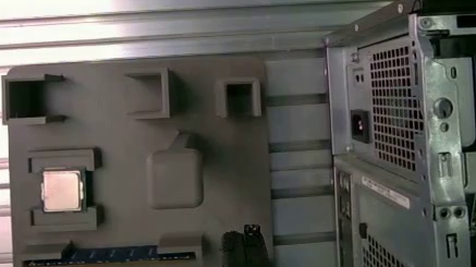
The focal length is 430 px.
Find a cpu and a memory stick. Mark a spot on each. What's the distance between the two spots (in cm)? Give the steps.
Cpu: at (63, 190), depth ≈ 34.8 cm
Memory stick: at (109, 254), depth ≈ 34.8 cm
Difference in the image plane ≈ 6.4 cm
Depth difference = 34.8 − 34.8 = 0.0 cm
Total distance = √(difference in the image plane² + depth difference²) = √(6.4² + 0.0²) = 6.4 cm
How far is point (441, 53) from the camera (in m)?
0.206
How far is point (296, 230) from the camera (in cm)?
37.1
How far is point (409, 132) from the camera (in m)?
0.251
